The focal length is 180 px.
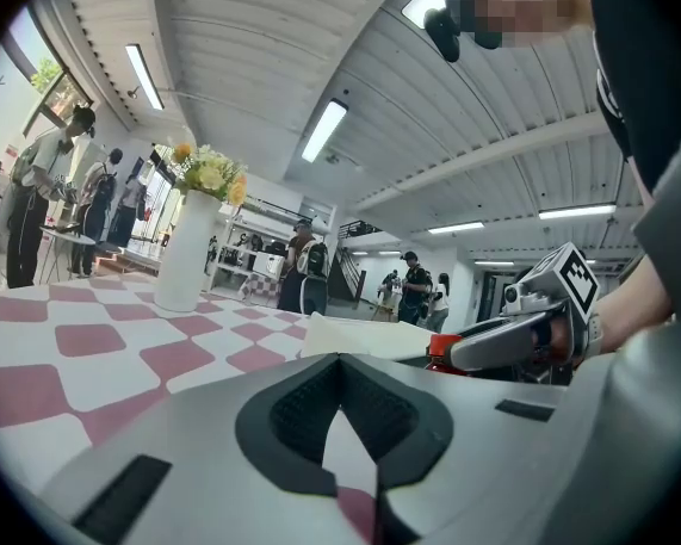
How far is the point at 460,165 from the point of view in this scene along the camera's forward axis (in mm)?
1918

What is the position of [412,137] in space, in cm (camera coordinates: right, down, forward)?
(94.8, -177.2, 191.1)

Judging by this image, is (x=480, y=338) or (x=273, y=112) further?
(x=273, y=112)

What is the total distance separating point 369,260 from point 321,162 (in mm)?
3543

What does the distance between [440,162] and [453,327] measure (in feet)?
16.693

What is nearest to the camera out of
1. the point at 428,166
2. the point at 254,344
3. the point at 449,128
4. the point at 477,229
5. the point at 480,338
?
the point at 480,338

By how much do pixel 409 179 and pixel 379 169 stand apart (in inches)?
21.64

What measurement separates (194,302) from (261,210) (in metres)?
3.460

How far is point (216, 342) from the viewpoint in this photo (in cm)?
24.4

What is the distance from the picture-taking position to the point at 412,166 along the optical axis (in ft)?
8.113

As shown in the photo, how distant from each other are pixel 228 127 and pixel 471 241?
645.9 cm

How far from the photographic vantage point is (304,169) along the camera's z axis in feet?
10.961

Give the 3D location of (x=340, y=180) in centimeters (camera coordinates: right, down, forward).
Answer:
(-0.5, -192.3, 348.3)

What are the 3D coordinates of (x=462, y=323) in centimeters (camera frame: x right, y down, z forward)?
(410.5, 180.6, 536.1)

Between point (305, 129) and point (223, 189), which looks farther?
point (305, 129)

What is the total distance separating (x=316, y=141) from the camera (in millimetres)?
1948

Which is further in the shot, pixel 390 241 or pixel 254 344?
pixel 390 241

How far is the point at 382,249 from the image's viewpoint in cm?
552.1

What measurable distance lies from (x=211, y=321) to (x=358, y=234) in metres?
5.404

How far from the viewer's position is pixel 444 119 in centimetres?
147.3

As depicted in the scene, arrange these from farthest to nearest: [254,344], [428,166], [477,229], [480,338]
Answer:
1. [477,229]
2. [428,166]
3. [254,344]
4. [480,338]

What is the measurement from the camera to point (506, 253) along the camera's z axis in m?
4.308

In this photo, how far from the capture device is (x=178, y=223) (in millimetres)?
278
